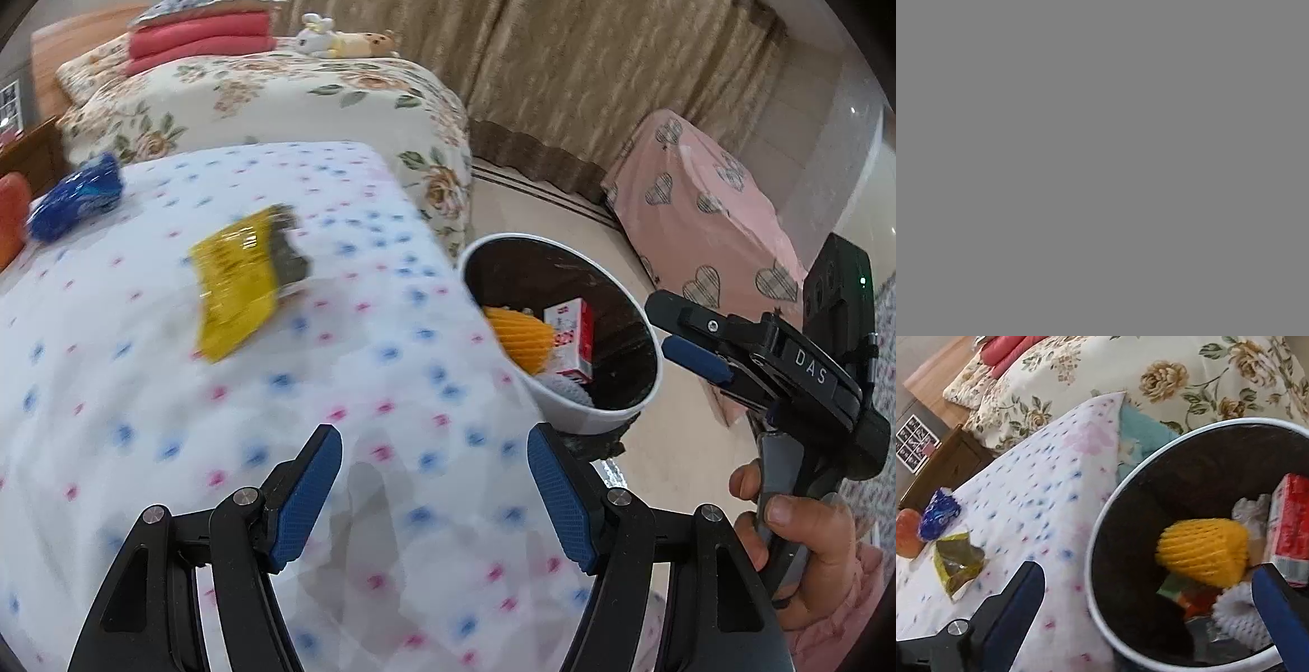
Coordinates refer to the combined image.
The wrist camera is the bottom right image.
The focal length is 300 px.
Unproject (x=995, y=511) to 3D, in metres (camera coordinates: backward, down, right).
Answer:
(-0.365, 0.010, -0.135)

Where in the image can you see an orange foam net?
(1203, 551)

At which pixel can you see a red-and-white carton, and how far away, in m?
(1295, 527), 0.196 m

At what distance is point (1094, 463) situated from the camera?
1.025 feet

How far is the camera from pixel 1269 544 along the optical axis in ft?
0.695

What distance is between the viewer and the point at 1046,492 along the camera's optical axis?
1.001 feet

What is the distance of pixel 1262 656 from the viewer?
4.59 inches

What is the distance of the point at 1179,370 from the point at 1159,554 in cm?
61.7

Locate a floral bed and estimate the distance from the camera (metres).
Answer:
(1164, 352), 0.719 metres

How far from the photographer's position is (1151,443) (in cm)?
44.3

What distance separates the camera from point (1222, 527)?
233mm

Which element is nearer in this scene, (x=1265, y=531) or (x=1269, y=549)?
(x=1269, y=549)

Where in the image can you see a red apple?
[904,534]

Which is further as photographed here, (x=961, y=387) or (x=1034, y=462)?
(x=961, y=387)

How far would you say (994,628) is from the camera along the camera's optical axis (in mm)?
79

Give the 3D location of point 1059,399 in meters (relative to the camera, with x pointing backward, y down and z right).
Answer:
(-1.045, -0.373, -0.163)

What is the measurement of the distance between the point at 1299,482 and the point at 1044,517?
0.223 metres

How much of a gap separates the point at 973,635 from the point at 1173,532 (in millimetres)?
209

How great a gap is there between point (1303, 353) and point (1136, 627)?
1.267 meters

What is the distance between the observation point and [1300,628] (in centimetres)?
6.6

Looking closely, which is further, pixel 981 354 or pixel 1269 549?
pixel 981 354
